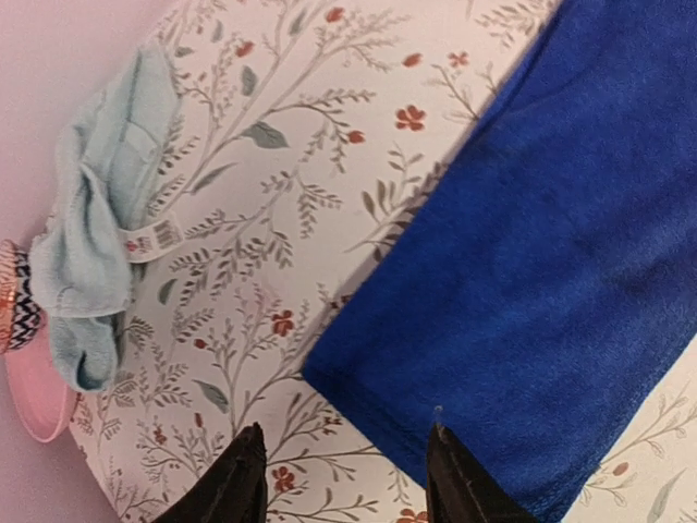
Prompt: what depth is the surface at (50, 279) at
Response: around 19.7 cm

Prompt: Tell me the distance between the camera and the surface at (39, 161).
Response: around 31.6 cm

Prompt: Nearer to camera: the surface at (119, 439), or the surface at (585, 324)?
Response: the surface at (585, 324)

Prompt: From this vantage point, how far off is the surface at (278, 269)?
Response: around 20.1 cm

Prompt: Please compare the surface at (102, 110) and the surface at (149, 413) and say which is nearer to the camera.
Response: the surface at (149, 413)

